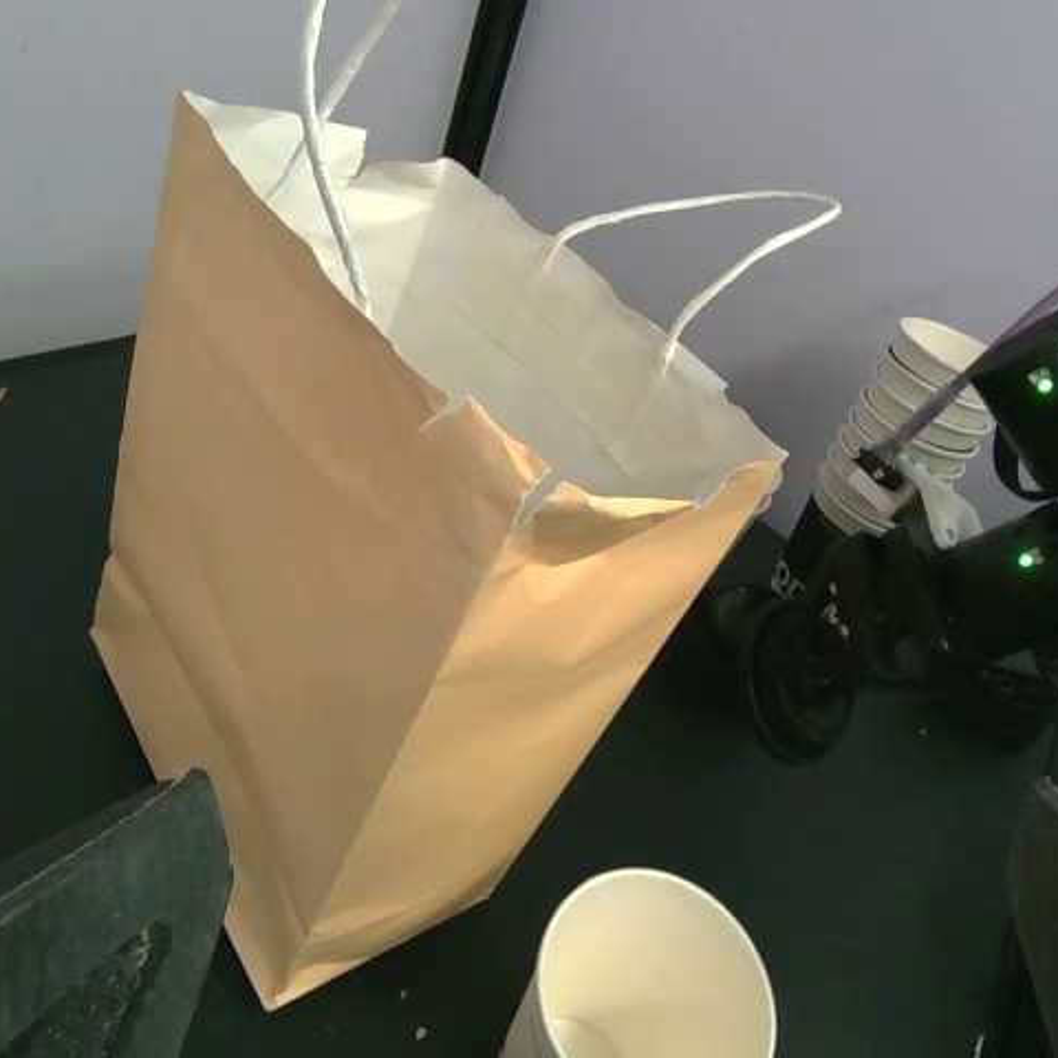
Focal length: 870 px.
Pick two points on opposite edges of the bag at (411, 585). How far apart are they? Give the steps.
Physical size ≈ 32.8 cm
Endpoints: (323, 981), (498, 198)
Apparent size = √((498 - 323)² + (981 - 198)²) = 802 px
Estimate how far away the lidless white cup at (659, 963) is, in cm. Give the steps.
Physical size ≈ 8.4 cm
Endpoints: (538, 963), (761, 963)
Apparent size = 761 - 538 = 223 px
Distance from the camera = focal length · physical size / apparent size = 870 · 8.4 / 223 = 32.8 cm
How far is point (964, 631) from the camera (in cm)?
38.8
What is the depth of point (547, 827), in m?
0.45
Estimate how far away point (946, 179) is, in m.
0.64
